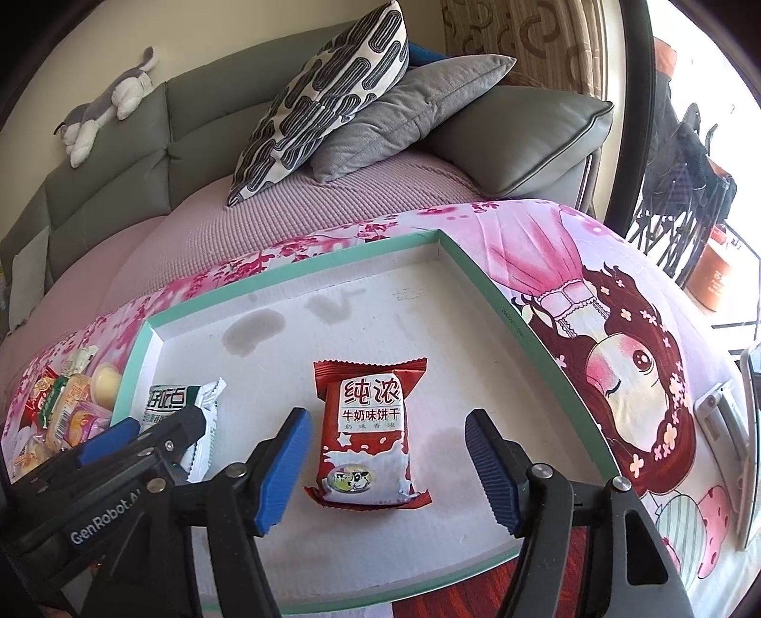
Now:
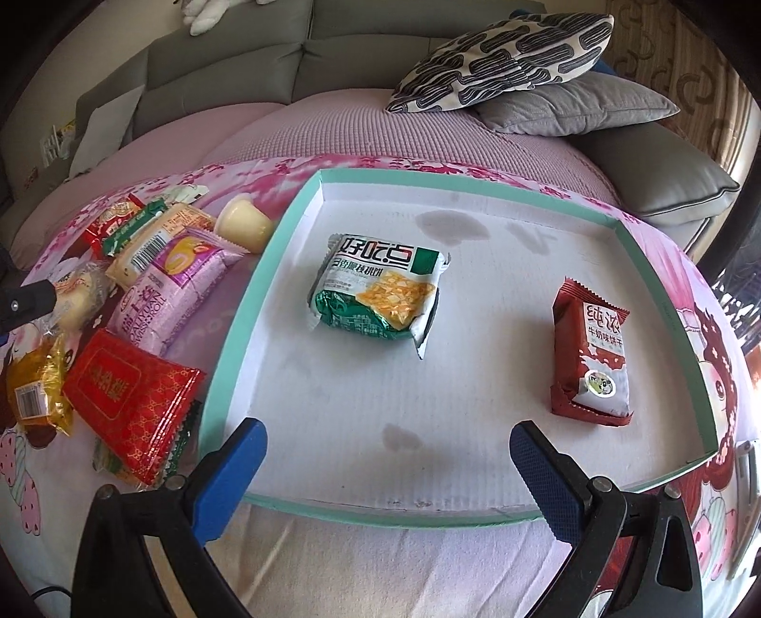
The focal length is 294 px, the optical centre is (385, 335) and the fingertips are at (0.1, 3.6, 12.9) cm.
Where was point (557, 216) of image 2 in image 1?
[361, 264]
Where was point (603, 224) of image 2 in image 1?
[422, 244]
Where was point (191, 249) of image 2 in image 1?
[79, 424]
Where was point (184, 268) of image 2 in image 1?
[79, 440]
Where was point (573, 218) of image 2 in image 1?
[382, 257]
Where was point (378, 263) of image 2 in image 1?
[166, 410]
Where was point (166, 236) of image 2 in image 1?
[69, 410]
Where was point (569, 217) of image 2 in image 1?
[376, 258]
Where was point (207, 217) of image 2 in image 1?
[91, 385]
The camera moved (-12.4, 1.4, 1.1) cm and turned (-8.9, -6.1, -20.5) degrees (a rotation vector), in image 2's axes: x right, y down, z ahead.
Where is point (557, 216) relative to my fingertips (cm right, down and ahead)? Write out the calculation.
Same point in image 1: (361, 264)
Lens distortion: too large to triangulate
Estimated depth ≈ 21.7 cm
Right of the camera ≈ 15.6 cm
Down from the camera ≈ -10.9 cm
Offset = (right, down, depth) - fingertips = (15.6, -10.9, 21.7) - (0.1, 3.6, 12.9) = (15.5, -14.5, 8.8) cm
Between the fingers? no
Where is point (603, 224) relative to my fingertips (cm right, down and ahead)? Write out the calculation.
Same point in image 1: (422, 244)
Lens distortion: too large to triangulate
Estimated depth ≈ 21.1 cm
Right of the camera ≈ 21.1 cm
Down from the camera ≈ -10.8 cm
Offset = (right, down, depth) - fingertips = (21.1, -10.8, 21.1) - (0.1, 3.6, 12.9) = (21.0, -14.4, 8.2) cm
Between the fingers? no
